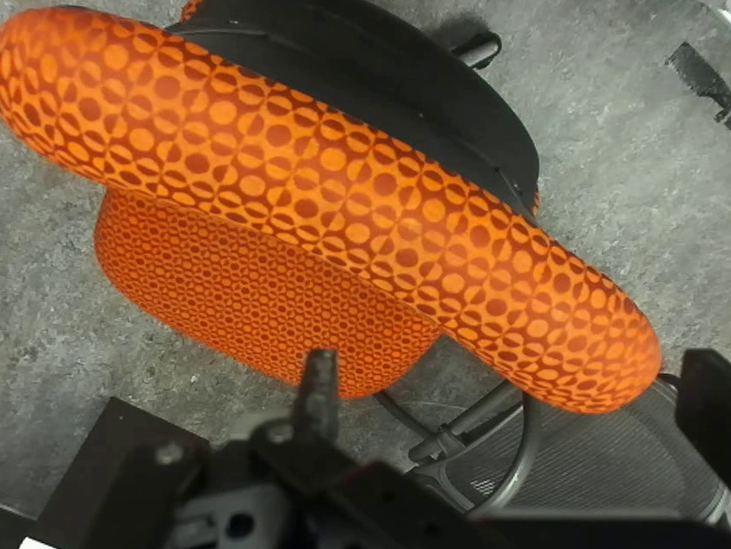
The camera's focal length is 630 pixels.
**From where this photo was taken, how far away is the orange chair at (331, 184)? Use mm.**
approx. 332 millimeters

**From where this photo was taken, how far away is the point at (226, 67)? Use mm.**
approx. 333 millimeters

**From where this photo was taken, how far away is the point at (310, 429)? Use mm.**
approx. 117 millimeters

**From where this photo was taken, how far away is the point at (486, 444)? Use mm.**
approx. 1159 millimeters

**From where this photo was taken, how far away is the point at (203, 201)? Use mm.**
approx. 350 millimeters

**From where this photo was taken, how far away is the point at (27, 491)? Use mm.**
approx. 1893 millimeters

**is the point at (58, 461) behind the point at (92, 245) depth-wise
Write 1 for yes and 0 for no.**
1

